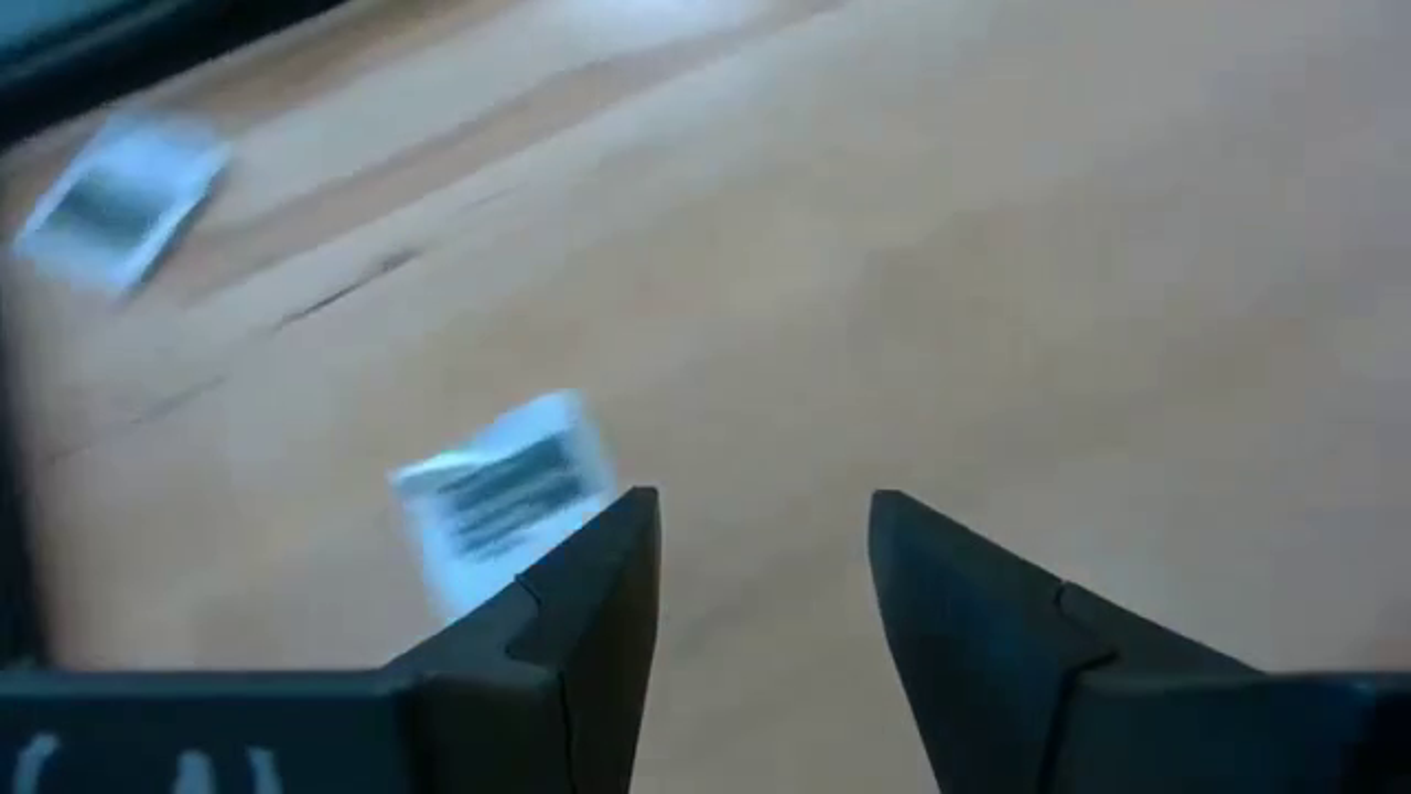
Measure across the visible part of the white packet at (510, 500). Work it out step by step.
Real size ≈ 5.2 cm
Edges: (419, 549), (602, 452)
Apparent size = sqrt((602 - 419)^2 + (549 - 452)^2) = 207 px
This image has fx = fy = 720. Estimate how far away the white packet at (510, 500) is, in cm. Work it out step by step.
Depth = focal length * real size / apparent size = 720 * 5.2 / 207 = 18.1 cm
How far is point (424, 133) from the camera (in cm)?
22.5
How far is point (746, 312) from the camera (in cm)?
19.4
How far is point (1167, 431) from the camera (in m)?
0.17
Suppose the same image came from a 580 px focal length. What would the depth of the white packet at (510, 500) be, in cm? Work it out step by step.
Depth = focal length * real size / apparent size = 580 * 5.2 / 207 = 14.6 cm
